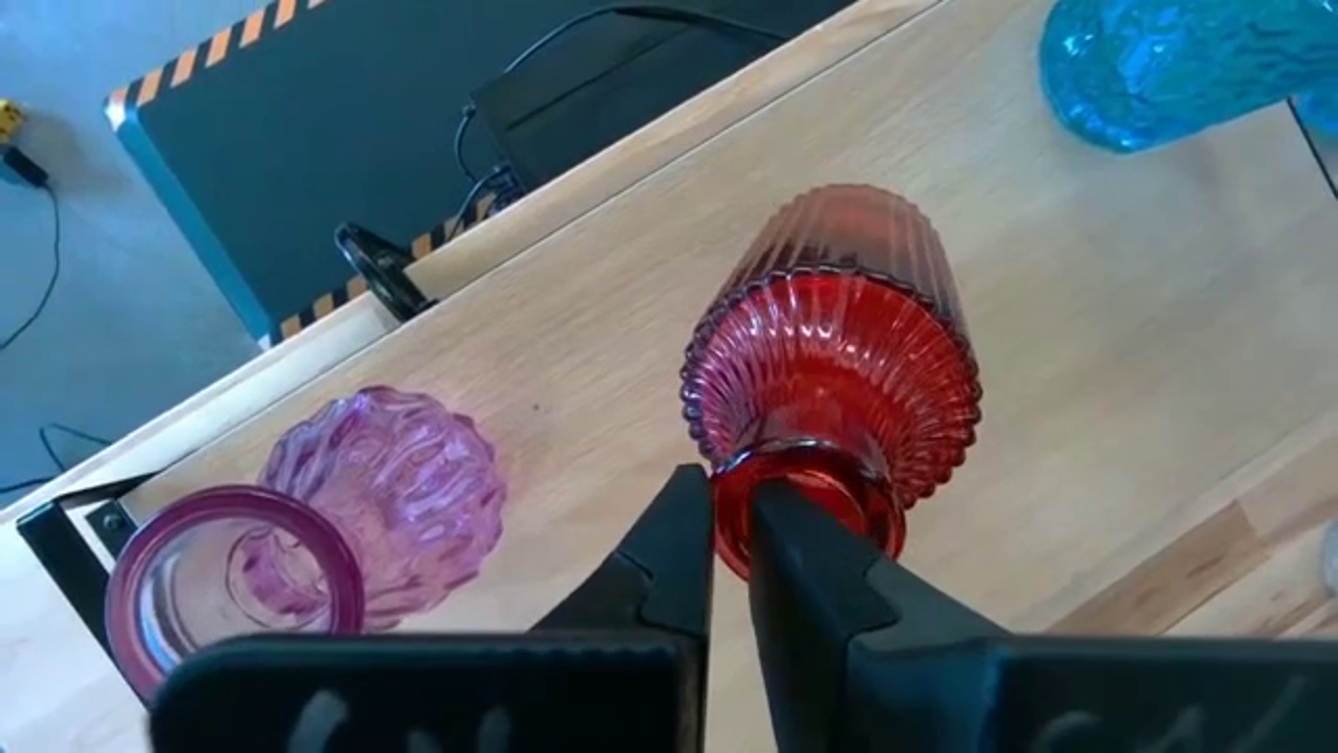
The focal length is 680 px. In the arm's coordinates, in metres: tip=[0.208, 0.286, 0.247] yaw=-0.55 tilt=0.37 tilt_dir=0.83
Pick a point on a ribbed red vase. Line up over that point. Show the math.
Ribbed red vase: at (828, 373)
Going straight down, the gripper lands at: (681, 445)
Gap right in the picture ~ 0.017 m
Gap up in the picture ~ 0.021 m
Picture right, in the arm's axes = (cos(yaw), sin(yaw)) = (cos(-0.55), sin(-0.55)) = (0.853, -0.523)
Picture up, in the arm's axes = (-sin(yaw), cos(yaw)) = (0.523, 0.853)
Move = gap right * picture right + gap up * picture up = 0.017 * (0.853, -0.523) + 0.021 * (0.523, 0.853) = (0.025, 0.009) m
Goal = tip + move = (0.208, 0.286) + (0.025, 0.009) = (0.233, 0.295) m
Distance to move = sqrt(0.025**2 + 0.009**2) = 0.027 m
Lined up before the move (within 0.02 m)? 0.027 >= 0.02, so no
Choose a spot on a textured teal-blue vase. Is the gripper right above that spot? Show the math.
Textured teal-blue vase: at (1159, 65)
Going straight down, the gripper lands at: (681, 445)
Gap right in the picture ~ 0.133 m
Gap up in the picture ~ 0.108 m
Picture right, in the arm's axes = (cos(yaw), sin(yaw)) = (cos(-0.55), sin(-0.55)) = (0.853, -0.523)
Picture up, in the arm's axes = (-sin(yaw), cos(yaw)) = (0.523, 0.853)
Move = gap right * picture right + gap up * picture up = 0.133 * (0.853, -0.523) + 0.108 * (0.523, 0.853) = (0.170, 0.023) m
Goal = tip + move = (0.208, 0.286) + (0.170, 0.023) = (0.378, 0.309) m
Distance to move = sqrt(0.170**2 + 0.023**2) = 0.172 m
Lined up (within 0.02 m)? 0.172 >= 0.02, so no
